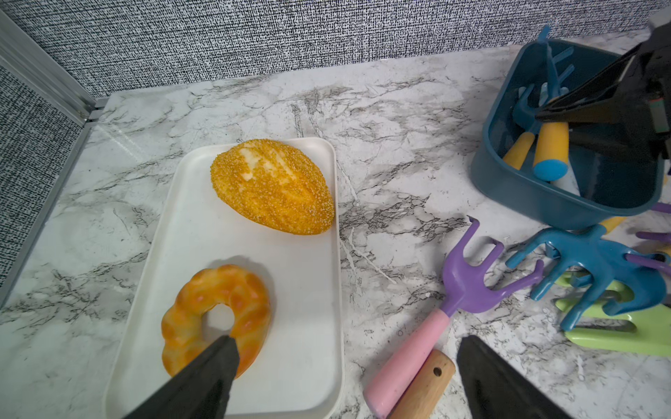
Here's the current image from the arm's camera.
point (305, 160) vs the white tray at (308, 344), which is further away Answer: Point (305, 160).
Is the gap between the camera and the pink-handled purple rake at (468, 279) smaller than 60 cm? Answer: Yes.
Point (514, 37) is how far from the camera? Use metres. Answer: About 0.428 m.
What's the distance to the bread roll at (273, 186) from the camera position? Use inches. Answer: About 9.7 in.
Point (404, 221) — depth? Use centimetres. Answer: About 28.2 cm.
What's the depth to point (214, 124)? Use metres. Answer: About 0.369 m.
